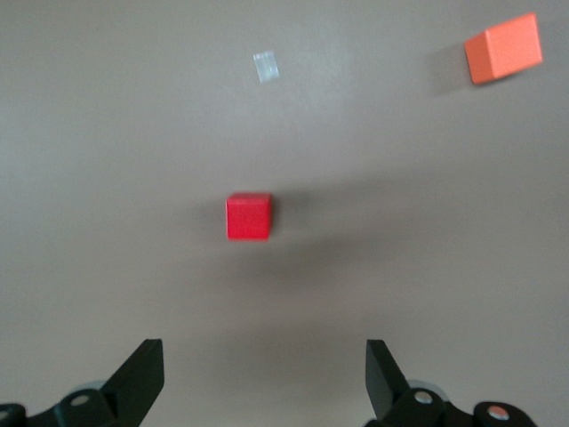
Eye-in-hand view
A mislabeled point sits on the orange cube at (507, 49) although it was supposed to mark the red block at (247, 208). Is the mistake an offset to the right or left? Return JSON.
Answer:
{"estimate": "right"}
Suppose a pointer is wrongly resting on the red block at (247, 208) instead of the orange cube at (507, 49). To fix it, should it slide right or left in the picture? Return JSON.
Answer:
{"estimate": "right"}
